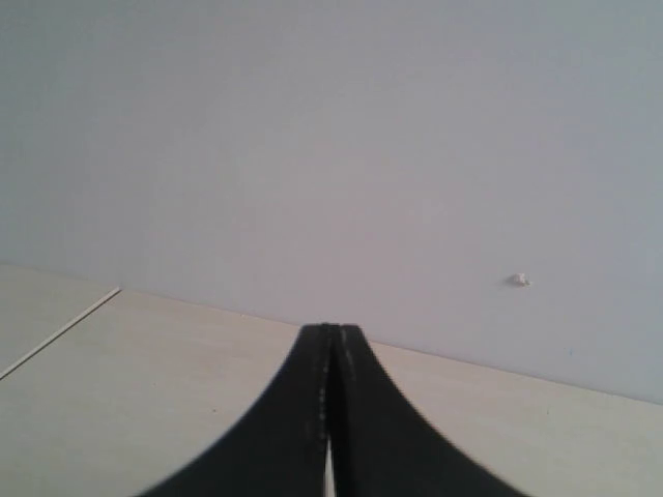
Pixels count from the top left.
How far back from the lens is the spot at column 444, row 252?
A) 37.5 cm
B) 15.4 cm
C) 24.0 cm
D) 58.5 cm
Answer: D
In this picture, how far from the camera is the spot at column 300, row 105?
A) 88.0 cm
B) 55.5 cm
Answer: B
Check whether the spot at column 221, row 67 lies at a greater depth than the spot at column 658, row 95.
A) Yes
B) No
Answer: A
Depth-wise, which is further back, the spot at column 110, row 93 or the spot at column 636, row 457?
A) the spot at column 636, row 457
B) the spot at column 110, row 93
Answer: B
